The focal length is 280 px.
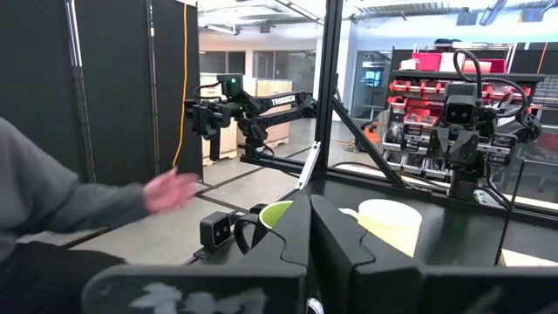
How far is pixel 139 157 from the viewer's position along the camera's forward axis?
7.121 ft

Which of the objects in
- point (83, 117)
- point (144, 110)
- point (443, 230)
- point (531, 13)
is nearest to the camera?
point (443, 230)

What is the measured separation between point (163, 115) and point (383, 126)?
5.971ft

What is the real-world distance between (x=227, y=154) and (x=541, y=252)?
3192 mm

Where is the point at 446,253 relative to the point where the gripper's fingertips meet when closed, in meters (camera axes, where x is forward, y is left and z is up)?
(0.349, -0.260, -0.137)

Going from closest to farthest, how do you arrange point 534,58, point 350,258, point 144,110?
point 350,258 < point 144,110 < point 534,58

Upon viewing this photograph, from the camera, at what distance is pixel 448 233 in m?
0.52

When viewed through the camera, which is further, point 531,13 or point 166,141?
point 531,13

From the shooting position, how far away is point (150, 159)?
2251 mm

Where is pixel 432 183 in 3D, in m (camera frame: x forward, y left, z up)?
(0.734, -0.396, -0.067)

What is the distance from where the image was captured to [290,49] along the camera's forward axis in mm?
4634

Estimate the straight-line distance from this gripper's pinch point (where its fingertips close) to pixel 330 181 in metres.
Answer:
0.66

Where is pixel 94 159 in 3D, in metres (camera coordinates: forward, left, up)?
(1.901, 1.262, -0.009)

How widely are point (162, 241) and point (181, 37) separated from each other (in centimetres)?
159.3

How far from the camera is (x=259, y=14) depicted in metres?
4.59

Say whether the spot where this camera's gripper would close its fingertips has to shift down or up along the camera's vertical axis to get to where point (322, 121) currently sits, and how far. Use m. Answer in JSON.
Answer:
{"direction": "up", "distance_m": 0.115}

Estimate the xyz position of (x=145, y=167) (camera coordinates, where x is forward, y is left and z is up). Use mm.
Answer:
(2228, 1073, -80)

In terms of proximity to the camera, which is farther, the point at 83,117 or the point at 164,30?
the point at 164,30

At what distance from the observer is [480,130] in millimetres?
535

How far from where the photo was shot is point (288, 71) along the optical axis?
15.505ft

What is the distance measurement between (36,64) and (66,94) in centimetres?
20.8

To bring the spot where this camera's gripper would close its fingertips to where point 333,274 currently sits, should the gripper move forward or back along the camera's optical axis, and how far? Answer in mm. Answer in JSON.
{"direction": "back", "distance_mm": 37}

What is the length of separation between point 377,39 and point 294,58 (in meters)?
1.34

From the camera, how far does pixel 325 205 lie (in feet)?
0.31

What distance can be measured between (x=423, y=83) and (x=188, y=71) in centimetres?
187.3

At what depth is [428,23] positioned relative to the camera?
411.2 cm

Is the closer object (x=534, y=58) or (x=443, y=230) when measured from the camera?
(x=443, y=230)
